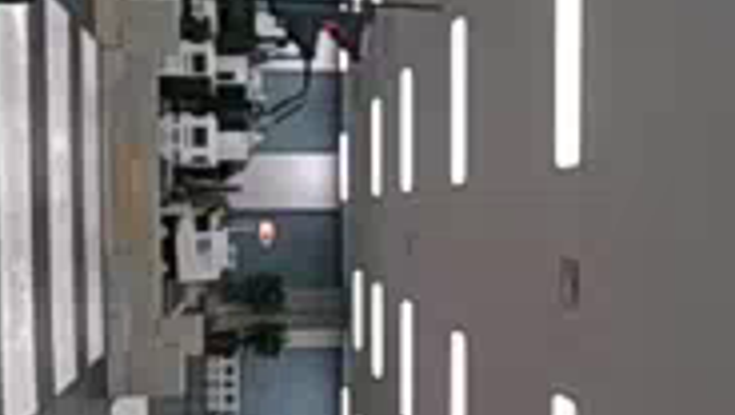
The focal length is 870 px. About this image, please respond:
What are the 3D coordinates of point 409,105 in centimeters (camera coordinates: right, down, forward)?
(44.1, -105.2, 917.8)

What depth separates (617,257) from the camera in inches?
148.91

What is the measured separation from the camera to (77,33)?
5.831 m

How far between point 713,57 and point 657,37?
480mm

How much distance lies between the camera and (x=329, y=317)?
1631.1cm

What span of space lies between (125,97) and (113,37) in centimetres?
95.5

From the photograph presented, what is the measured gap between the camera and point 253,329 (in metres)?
16.053

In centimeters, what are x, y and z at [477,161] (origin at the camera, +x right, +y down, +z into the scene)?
(80.1, -32.5, 635.4)

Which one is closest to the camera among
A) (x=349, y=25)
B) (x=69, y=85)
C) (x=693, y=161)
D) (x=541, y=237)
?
(x=693, y=161)

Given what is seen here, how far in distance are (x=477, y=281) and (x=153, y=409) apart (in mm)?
4778

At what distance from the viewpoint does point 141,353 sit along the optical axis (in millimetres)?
6765

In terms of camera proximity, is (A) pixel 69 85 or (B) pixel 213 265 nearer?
(A) pixel 69 85

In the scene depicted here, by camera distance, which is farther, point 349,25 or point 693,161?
point 349,25

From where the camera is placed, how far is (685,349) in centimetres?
313.7

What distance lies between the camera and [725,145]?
9.510 ft

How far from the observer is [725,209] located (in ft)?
9.472

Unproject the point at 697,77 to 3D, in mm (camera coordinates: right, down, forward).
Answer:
(1168, -457, 3095)

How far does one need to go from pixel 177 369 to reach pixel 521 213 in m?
3.194

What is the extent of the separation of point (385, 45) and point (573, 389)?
7203 millimetres

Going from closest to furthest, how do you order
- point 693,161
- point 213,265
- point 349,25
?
point 693,161 → point 349,25 → point 213,265

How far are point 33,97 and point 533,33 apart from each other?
2.762m

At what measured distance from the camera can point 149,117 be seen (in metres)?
7.555
